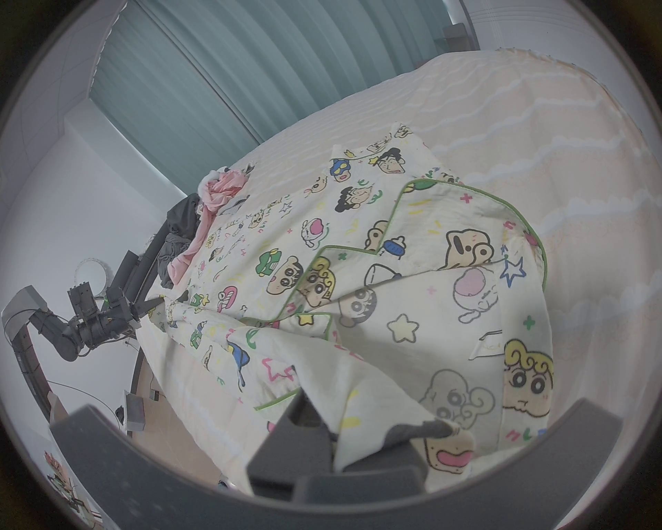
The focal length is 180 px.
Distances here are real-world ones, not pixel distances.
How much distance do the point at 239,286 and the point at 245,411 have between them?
175 millimetres

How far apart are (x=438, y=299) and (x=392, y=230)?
0.214 ft

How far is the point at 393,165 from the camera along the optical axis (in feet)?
0.694

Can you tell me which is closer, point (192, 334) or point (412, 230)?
point (412, 230)

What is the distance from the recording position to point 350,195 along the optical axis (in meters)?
0.230

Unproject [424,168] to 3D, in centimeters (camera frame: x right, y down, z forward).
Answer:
(11.6, -11.9, 18.8)

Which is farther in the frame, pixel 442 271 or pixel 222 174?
pixel 222 174

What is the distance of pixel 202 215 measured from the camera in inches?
21.69

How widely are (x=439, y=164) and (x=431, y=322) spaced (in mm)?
184

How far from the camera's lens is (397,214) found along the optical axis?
136 mm

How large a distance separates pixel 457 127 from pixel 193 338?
50.8 centimetres

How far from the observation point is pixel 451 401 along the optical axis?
3.19 inches

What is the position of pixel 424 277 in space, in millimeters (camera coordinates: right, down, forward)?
(76, 10, 134)

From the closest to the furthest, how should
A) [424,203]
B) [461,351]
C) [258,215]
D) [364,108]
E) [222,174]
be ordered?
[461,351] < [424,203] < [258,215] < [364,108] < [222,174]

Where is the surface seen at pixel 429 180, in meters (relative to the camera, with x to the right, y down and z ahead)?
(0.074, -0.063, 0.115)

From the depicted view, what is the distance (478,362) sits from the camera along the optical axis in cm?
8.4

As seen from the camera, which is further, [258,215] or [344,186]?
[258,215]

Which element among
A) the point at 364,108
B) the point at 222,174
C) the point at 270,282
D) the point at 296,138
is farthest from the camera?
the point at 296,138

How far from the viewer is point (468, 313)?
0.105 meters

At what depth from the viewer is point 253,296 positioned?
0.224 m

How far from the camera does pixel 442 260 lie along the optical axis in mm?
126

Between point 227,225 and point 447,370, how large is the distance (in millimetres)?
492

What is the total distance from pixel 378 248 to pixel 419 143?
18.0cm
